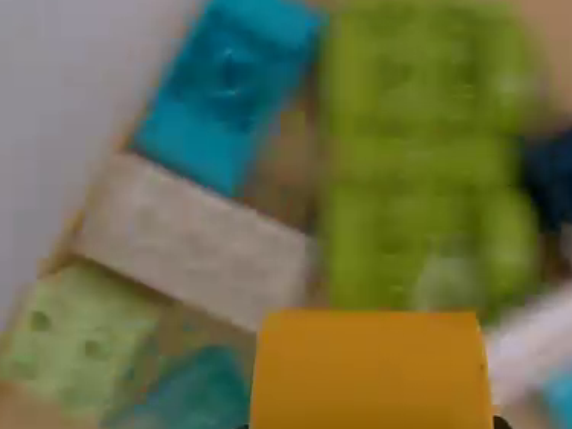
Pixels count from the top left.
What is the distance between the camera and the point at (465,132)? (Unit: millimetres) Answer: roughly 161 mm
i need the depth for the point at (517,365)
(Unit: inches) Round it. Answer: roughly 6 in
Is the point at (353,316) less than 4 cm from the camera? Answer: no
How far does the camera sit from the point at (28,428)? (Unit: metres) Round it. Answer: roughly 0.20 m
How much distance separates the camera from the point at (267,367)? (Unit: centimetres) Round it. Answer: roughly 8 cm
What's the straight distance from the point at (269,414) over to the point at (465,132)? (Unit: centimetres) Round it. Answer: roughly 11 cm
